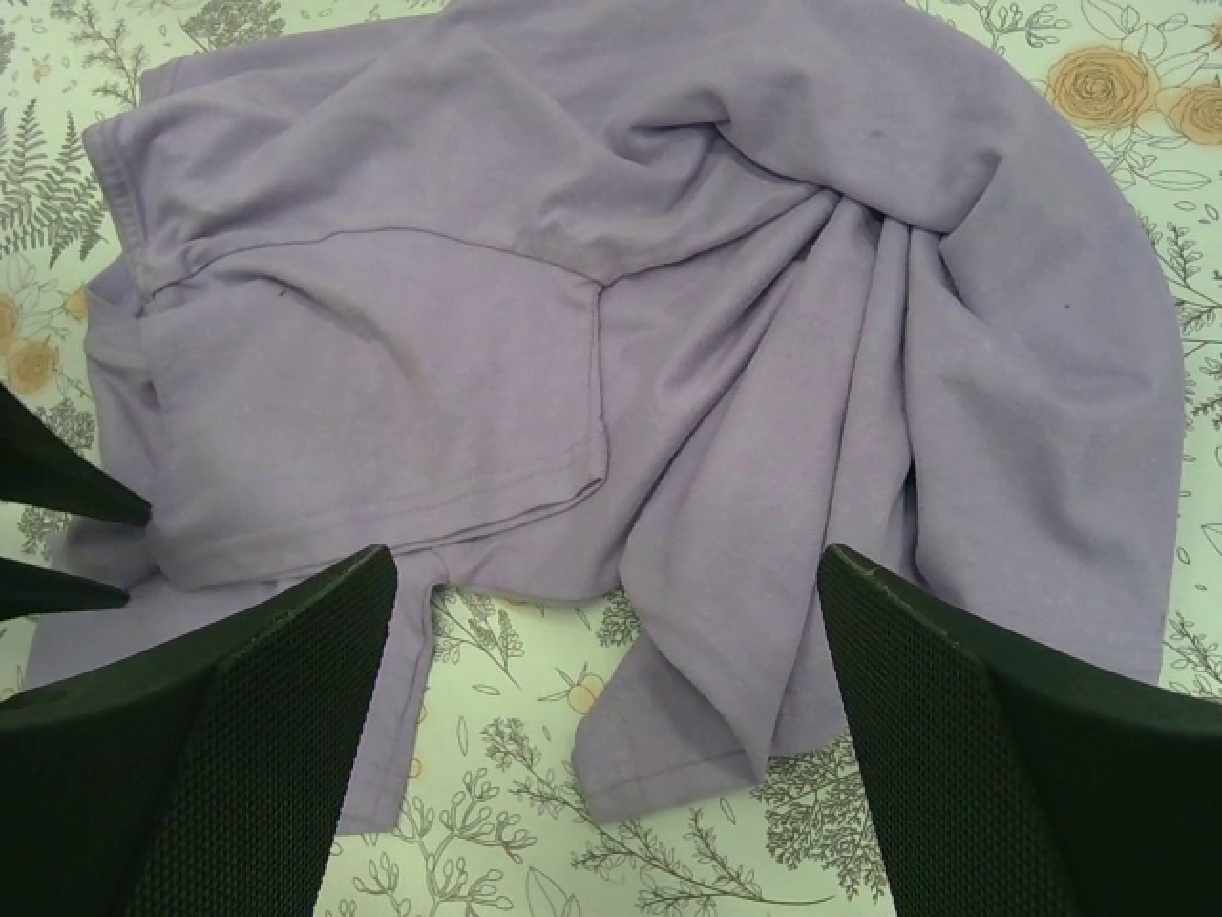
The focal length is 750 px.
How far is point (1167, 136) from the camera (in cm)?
28.3
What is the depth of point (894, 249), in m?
0.267
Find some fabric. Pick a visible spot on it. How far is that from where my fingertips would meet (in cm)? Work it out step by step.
Where the fingertips would meet: at (604, 563), depth: about 14.9 cm
Fabric: at (579, 297), depth: about 31.5 cm
Forward = object depth - fingertip depth = 31.5 - 14.9 = 16.6 cm
Right of the fingertips: about -1.2 cm
Down from the fingertips: about -9.0 cm
Straight-line distance = sqrt(forward^2 + right^2 + down^2) = sqrt(16.6^2 + (-1.2)^2 + (-9.0)^2) = 18.9 cm
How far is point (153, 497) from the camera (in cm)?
32.1
